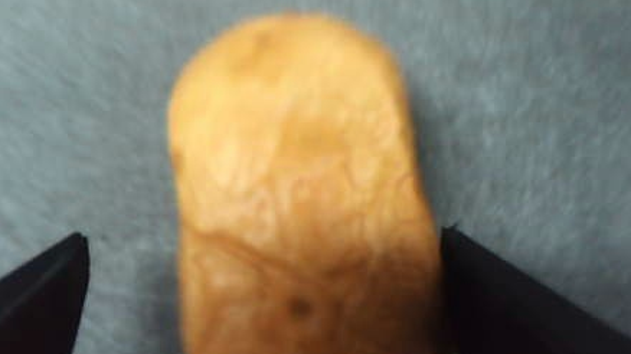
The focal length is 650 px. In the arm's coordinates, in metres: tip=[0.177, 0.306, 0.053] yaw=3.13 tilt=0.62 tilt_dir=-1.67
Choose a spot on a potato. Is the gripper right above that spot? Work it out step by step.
Potato: pixel (303, 245)
Spot straight below the gripper: (268, 253)
Error right in the picture ≈ 0.004 m
Error up in the picture ≈ 0.001 m
Picture right, in the arm's axes = (cos(yaw), sin(yaw)) = (cos(3.13), sin(3.13)) = (-1.000, 0.012)
Picture up, in the arm's axes = (-sin(yaw), cos(yaw)) = (-0.012, -1.000)
Move = error right × picture right + error up × picture up = 0.004 × (-1.000, 0.012) + 0.001 × (-0.012, -1.000) = (-0.004, -0.001) m
New position = tip + move = (0.177, 0.306) + (-0.004, -0.001) = (0.173, 0.305) m
Length of the move = √((-0.004)² + (-0.001)²) = 0.004 m
Lined up (within 0.02 m)? 0.004 < 0.02, so yes
